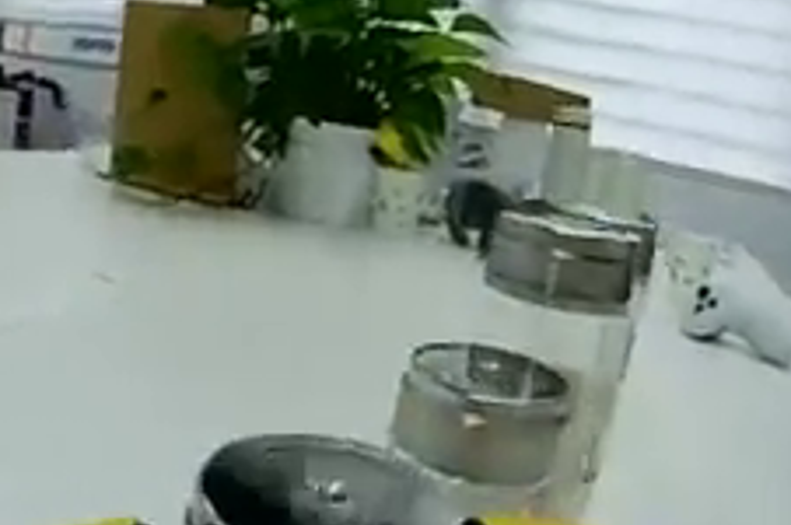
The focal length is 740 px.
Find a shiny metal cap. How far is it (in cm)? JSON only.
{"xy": [481, 418], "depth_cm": 16.2}
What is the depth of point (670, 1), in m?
2.192
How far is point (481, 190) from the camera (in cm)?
96.2
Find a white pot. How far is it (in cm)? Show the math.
Pixel: (327, 173)
Opposite edges: (277, 166), (370, 181)
Span in the image = √((370 − 277)² + (181 − 166)²) = 94 px
Actual span ≈ 11.8 cm
Distance from the camera = focal length × actual span / span in the image = 740 × 11.8 / 94 = 92.9 cm
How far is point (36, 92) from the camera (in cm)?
327.3
